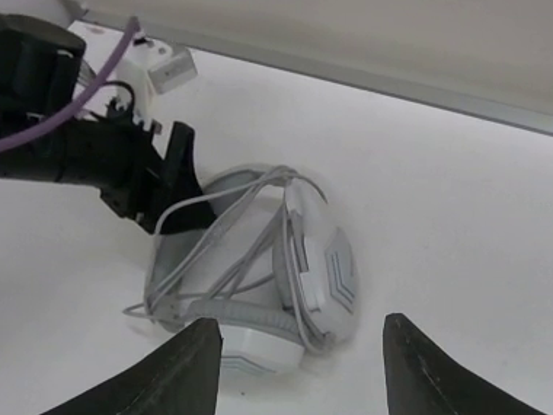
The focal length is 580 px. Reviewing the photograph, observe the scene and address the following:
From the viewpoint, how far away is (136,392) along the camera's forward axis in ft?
0.31

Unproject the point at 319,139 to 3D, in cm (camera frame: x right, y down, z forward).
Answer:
(4.9, -7.5, 65.0)

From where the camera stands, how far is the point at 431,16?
58.8 centimetres

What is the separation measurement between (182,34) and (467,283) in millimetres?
545

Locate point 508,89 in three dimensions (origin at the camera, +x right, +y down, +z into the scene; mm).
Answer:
(248, -126, 606)

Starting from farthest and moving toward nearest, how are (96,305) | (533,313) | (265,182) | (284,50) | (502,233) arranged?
(284,50) → (96,305) → (265,182) → (502,233) → (533,313)

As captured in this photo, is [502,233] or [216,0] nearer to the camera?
[502,233]

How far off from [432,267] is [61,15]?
0.78 m

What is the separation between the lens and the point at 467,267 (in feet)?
1.68

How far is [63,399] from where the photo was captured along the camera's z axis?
572mm

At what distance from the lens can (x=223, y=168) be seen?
0.67m

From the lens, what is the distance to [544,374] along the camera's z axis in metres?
0.44

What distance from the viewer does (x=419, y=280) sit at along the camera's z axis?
0.52 m

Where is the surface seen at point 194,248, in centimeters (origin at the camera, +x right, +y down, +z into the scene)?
(-8.2, 4.2, 59.0)

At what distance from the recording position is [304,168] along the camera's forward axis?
0.63 m

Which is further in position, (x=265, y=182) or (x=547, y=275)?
(x=265, y=182)

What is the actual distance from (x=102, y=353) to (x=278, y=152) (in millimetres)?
284

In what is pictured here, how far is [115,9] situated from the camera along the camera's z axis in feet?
3.03

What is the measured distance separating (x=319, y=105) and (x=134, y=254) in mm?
268

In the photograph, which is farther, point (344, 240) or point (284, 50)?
point (284, 50)

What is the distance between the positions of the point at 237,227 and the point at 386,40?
268mm

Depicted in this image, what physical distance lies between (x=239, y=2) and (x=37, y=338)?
1.514 feet

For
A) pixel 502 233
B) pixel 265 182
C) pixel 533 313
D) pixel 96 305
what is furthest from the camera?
pixel 96 305
